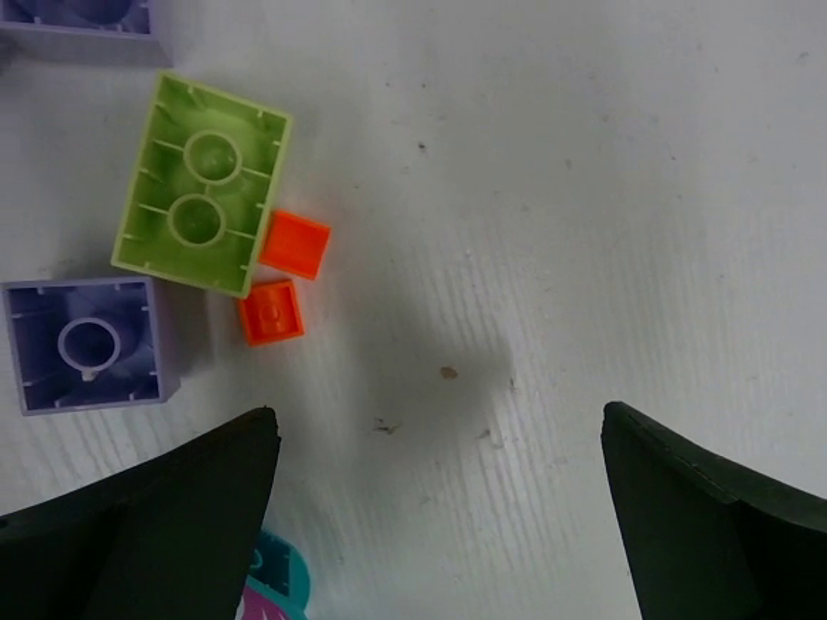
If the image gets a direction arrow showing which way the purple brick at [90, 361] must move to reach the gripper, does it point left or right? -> right
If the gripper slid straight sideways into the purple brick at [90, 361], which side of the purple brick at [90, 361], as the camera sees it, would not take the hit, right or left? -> left
